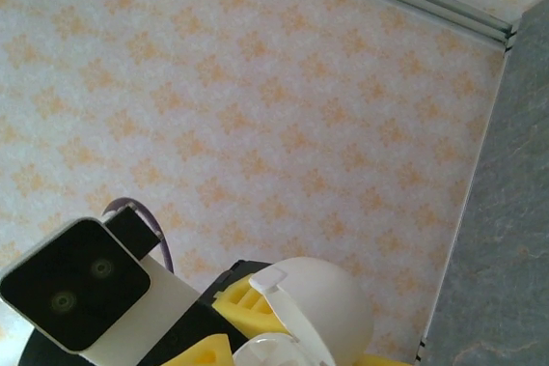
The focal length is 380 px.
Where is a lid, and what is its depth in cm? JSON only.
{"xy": [315, 298], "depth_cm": 7.9}
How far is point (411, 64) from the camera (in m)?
0.761
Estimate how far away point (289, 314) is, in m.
0.083
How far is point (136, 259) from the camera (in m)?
0.171
